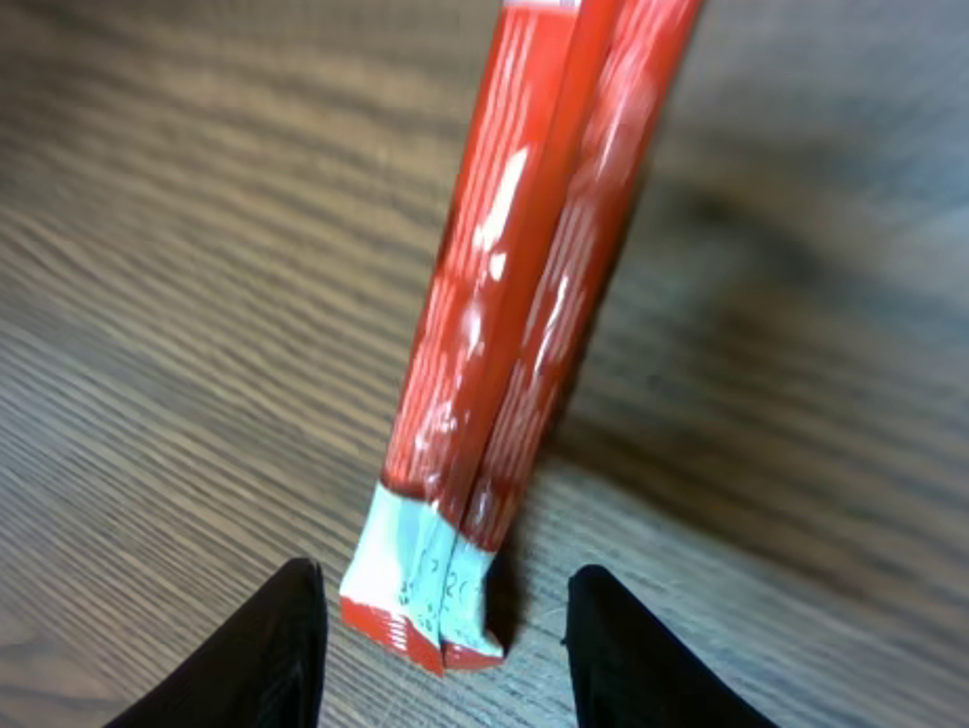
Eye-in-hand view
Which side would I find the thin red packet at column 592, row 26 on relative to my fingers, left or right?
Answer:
right
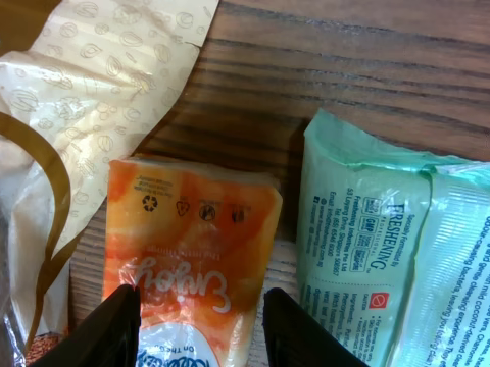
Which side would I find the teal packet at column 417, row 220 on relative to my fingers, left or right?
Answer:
right
